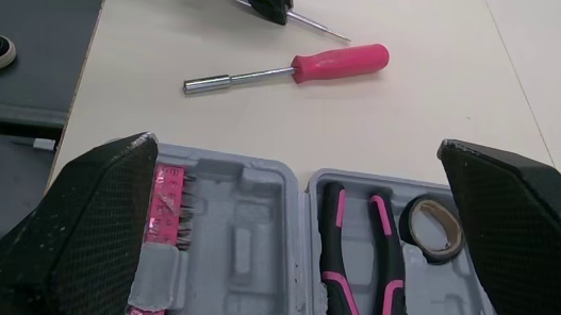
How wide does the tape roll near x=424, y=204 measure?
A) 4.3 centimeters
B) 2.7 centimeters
A
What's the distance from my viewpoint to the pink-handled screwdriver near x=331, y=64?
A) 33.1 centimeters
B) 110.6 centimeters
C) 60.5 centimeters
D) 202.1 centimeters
A
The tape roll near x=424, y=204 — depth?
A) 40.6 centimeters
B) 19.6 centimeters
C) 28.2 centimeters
C
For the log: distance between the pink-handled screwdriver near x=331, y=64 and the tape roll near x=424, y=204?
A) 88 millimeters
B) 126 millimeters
B
